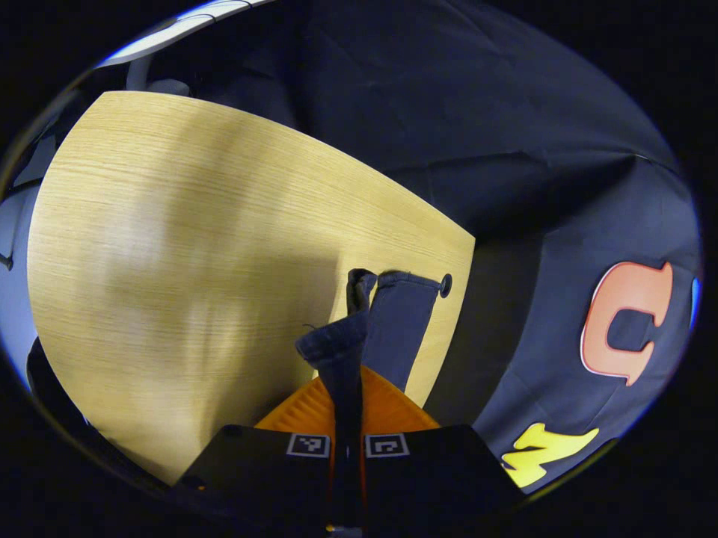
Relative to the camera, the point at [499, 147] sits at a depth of 430 millimeters.
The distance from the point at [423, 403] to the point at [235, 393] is 586 millimeters.
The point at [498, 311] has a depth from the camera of 483 millimeters.
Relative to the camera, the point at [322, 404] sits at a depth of 98 millimeters.
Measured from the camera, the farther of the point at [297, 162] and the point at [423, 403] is the point at [423, 403].
